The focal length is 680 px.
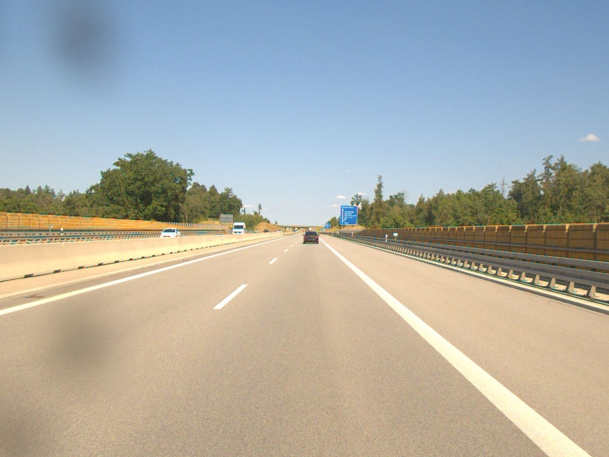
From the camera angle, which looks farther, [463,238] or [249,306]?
[463,238]

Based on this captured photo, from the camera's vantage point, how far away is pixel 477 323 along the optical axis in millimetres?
11340

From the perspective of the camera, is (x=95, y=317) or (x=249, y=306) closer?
(x=95, y=317)

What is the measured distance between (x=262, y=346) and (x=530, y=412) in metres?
4.03

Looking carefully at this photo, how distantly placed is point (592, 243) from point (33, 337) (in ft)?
49.1

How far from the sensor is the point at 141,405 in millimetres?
5966

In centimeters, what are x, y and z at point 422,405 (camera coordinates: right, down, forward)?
(105, 150, 603)

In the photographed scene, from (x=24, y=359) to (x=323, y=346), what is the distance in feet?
12.0

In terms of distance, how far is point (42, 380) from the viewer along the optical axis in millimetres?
6904

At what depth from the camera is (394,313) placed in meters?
12.7

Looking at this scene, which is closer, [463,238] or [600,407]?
[600,407]

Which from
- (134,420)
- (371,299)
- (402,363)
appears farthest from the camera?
(371,299)

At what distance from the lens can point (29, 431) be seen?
519 cm

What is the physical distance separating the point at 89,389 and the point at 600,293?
528 inches

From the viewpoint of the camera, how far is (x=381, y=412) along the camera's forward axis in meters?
5.76

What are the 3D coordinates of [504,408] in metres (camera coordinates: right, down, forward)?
(1.73, 1.49, 5.85)

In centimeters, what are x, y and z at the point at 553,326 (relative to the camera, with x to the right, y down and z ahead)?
(413, 155, 1115)

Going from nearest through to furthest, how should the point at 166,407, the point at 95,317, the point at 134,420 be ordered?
the point at 134,420, the point at 166,407, the point at 95,317

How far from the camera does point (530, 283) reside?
754 inches

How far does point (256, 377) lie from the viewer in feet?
23.1

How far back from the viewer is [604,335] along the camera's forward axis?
10.2 meters

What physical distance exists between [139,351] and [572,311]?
28.5 ft

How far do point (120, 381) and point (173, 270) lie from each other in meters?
18.3
